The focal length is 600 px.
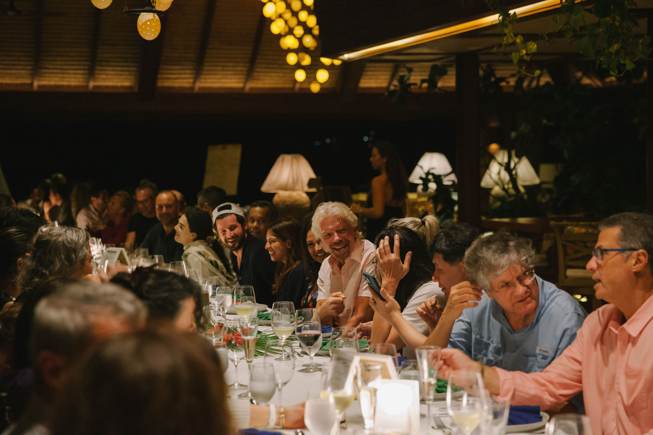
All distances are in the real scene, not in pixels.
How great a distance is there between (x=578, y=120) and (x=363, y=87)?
4.00 meters

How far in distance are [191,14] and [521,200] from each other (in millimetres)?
5611

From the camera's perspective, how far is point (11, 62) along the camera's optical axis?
9.14 metres

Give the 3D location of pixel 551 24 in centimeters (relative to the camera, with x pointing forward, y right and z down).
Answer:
(249, 93, -80)

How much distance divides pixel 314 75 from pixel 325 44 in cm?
469

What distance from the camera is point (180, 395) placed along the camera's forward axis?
30.8 inches

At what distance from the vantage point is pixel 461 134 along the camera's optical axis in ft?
19.2

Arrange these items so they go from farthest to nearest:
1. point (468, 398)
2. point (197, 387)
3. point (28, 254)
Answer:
point (28, 254)
point (468, 398)
point (197, 387)

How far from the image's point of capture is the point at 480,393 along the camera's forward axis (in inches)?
56.4

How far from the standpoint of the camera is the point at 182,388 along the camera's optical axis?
0.78m

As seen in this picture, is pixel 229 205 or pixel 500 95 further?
pixel 500 95

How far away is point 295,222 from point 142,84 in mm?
6445

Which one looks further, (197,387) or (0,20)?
(0,20)

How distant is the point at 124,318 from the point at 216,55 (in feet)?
30.2

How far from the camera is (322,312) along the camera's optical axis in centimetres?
330

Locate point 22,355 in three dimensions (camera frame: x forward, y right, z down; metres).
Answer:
(1.66, -0.84, 0.38)

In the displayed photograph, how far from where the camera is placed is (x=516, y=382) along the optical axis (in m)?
1.95

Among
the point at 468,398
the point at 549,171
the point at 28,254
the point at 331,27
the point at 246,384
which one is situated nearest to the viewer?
the point at 468,398

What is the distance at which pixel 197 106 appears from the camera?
394 inches

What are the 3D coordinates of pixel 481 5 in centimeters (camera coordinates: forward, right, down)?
(388, 100, -137)

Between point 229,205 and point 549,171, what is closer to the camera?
point 229,205

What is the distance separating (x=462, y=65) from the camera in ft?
18.7

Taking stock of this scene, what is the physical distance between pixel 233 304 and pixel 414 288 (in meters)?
0.92
